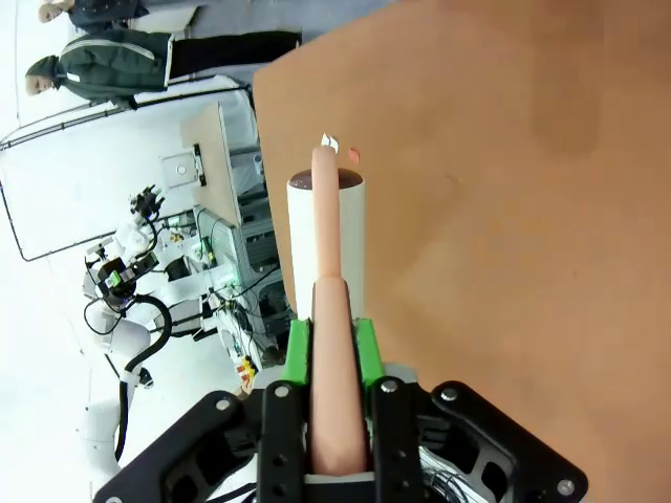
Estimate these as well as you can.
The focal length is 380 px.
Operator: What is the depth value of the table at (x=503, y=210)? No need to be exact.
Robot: 0.4 meters
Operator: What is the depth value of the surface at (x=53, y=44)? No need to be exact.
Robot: 3.2 meters
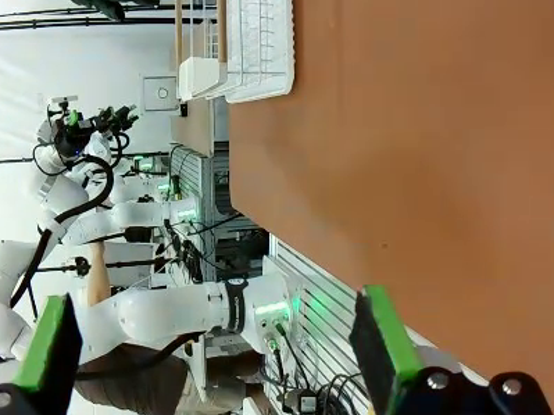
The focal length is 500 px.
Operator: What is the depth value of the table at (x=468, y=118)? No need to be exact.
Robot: 0.5 meters
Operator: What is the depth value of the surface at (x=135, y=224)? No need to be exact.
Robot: 2.2 meters
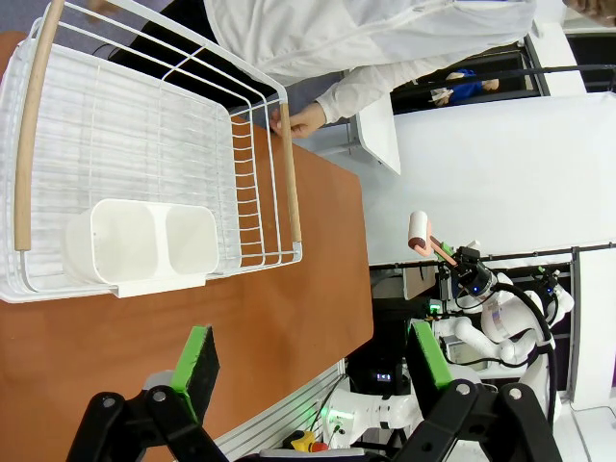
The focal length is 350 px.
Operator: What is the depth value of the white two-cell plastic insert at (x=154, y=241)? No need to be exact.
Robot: 0.3 meters
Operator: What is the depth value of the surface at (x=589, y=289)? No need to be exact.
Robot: 2.3 meters
